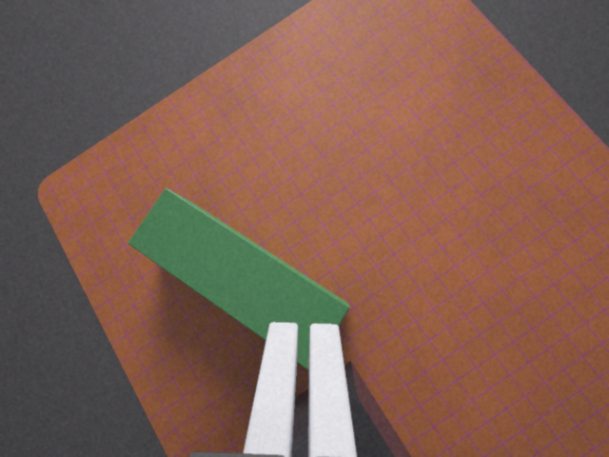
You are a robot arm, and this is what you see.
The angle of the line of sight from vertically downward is 11°.
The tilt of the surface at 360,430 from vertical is 90°.
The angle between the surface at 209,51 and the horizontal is 0°.
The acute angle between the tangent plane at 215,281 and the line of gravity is 90°.
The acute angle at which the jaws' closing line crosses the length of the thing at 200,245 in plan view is 31°.
